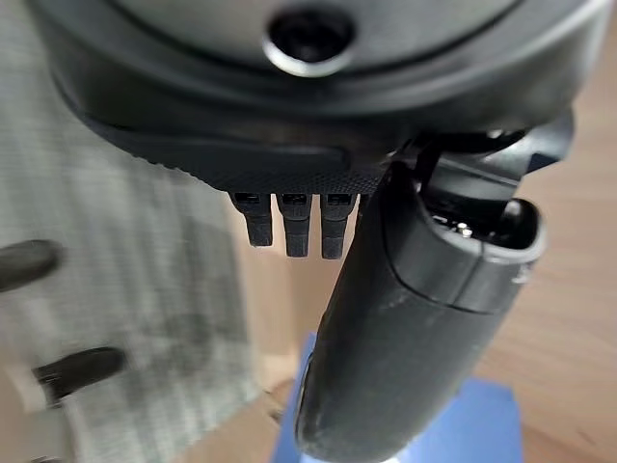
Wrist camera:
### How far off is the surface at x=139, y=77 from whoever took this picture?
4.5 cm

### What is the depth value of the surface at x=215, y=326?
64.3 cm

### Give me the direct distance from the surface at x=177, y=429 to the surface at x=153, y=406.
8.6 cm

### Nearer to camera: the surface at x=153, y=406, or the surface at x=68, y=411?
The surface at x=68, y=411

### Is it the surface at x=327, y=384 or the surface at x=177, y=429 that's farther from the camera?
The surface at x=177, y=429

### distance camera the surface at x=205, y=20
3.9 cm

